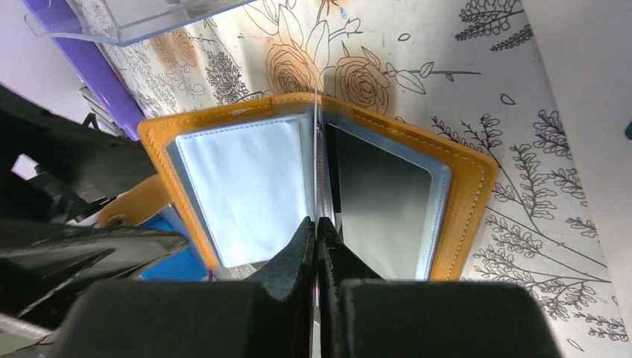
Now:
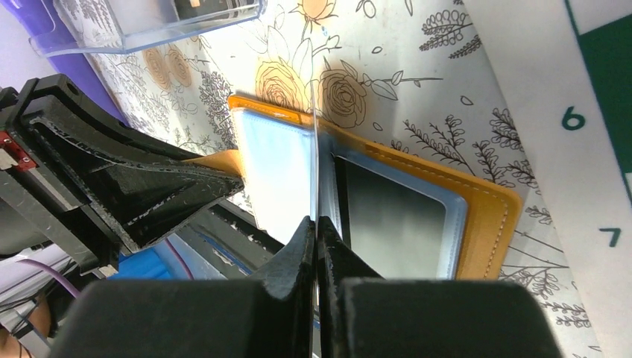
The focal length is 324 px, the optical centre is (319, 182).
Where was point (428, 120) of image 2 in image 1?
[459, 118]
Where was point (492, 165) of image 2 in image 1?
[531, 171]
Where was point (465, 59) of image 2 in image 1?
[510, 52]
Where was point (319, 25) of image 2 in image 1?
[337, 6]
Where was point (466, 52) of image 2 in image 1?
[512, 44]
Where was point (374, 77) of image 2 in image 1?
[399, 68]
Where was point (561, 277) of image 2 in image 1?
[600, 291]
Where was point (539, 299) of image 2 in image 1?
[572, 309]
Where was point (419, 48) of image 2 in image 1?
[455, 38]
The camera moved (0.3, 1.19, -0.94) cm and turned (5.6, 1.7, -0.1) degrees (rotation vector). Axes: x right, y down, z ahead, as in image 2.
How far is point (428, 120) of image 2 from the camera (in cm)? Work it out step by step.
Match in image 1: (459, 118)
Lens distortion: small
Without the rotation = (459, 118) rotated by (-5.6, -1.7, 0.1) degrees = (446, 151)
Shift in y = 151 − 120 = 31 px
Pixels from centre = 151 − 182 = -31 px
Depth = (focal length × move down − pixels from centre × move ahead) ÷ shift = (324 × 1.19 − (-31) × (-0.94)) ÷ 31 = (385.56 − 29.14) ÷ 31 = 356.42 ÷ 31 = 11.5 cm
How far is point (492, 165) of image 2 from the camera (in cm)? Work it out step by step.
Match in image 1: (531, 171)
Lens distortion: small
Without the rotation = (531, 171) rotated by (-5.6, -1.7, 0.1) degrees = (518, 203)
Shift in y = 203 − 165 = 38 px
Pixels from centre = 203 − 182 = 21 px
Depth = (focal length × move down − pixels from centre × move ahead) ÷ shift = (324 × 1.19 − 21 × (-0.94)) ÷ 38 = (385.56 − (-19.74)) ÷ 38 = 405.3 ÷ 38 = 10.7 cm
